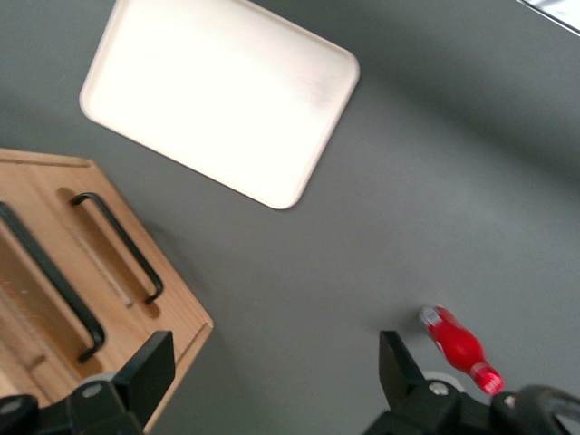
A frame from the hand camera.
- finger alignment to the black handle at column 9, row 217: Left: 24.0 centimetres, up: 3.5 centimetres
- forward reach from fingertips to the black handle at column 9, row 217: 15.2 centimetres
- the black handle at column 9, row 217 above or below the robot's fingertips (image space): Above
